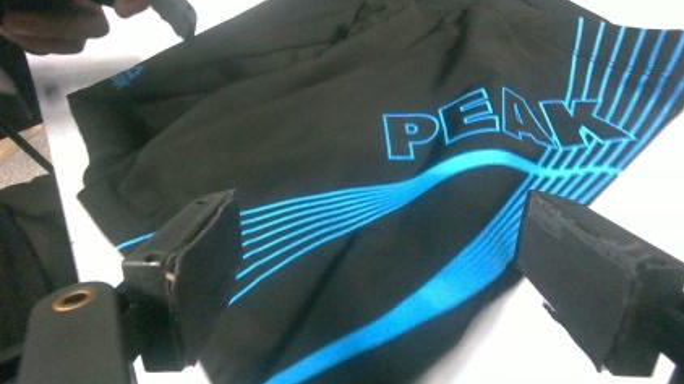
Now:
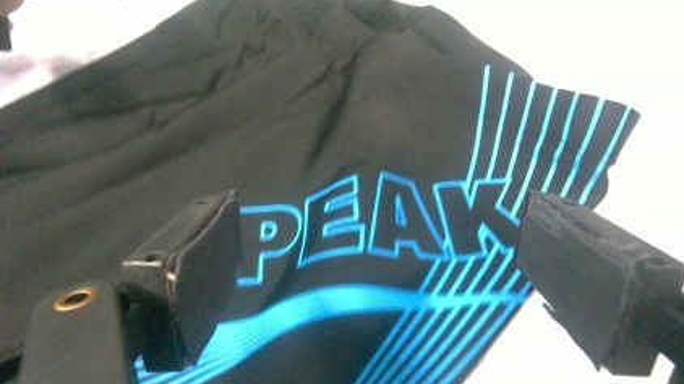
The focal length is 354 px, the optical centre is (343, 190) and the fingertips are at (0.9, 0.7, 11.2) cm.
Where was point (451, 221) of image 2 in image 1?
[556, 125]
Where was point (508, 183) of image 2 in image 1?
[600, 102]
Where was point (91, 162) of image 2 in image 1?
[251, 85]
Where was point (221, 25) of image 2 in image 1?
out of view
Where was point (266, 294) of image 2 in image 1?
[420, 164]
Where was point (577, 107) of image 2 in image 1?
[663, 42]
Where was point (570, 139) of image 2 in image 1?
[655, 67]
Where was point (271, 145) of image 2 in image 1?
[402, 73]
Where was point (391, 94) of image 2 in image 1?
[500, 38]
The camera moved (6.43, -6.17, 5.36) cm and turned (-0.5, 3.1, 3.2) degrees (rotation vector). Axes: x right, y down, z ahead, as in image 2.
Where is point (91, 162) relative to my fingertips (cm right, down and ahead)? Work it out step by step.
In image 1: (251, 85)
Lens distortion: small
Corrected for the turn = (251, 85) rotated by (0.5, -3.1, -3.2) degrees = (224, 86)
Disparity in x = 224 - 91 = 133 px
Pixels from centre = 224 - 343 = -119 px
Depth = (focal length * move right - pixels from centre * move ahead) / disparity = (354 * 6.43 - (-119) * 5.36) / 133 = (2276.22 - (-637.84)) / 133 = 2914.06 / 133 = 21.9 cm
Right of the camera ~ -15.7 cm
Down from the camera ~ -1.8 cm
From the fingertips = (right, down, depth) - fingertips = (-15.7, -1.8, 21.9) - (0.9, 0.7, 11.2) = (-16.6, -2.5, 10.7) cm
Between the fingers? no
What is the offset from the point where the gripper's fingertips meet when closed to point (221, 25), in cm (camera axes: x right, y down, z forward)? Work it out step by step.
In image 1: out of view, so can't triangulate
Depth by eye ~ 29.5 cm
Right of the camera ~ -10.3 cm
Down from the camera ~ -13.9 cm
From the fingertips = (right, down, depth) - fingertips = (-10.3, -13.9, 29.5) - (0.9, 0.7, 11.2) = (-11.2, -14.6, 18.3) cm
Between the fingers? no
